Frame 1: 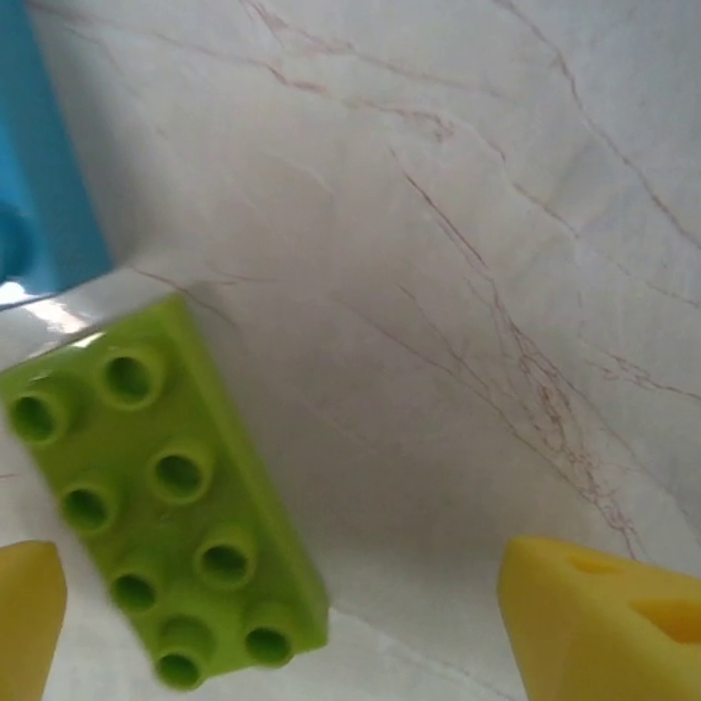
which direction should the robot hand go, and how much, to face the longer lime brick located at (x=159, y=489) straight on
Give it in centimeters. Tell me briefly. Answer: Approximately 1.8 centimeters to the left and 1.6 centimeters up.
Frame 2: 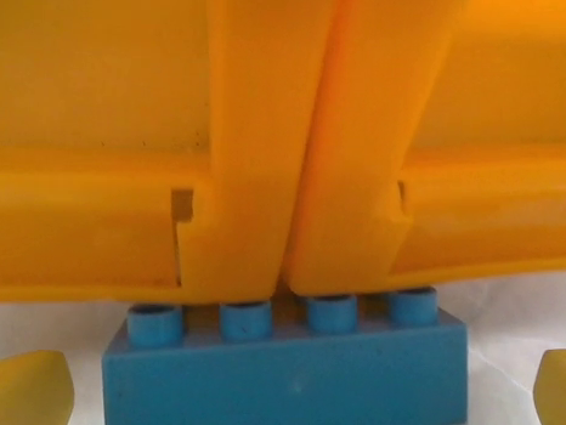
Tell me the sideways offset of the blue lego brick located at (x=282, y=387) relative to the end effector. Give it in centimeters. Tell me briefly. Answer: That's 0.4 centimeters to the left.
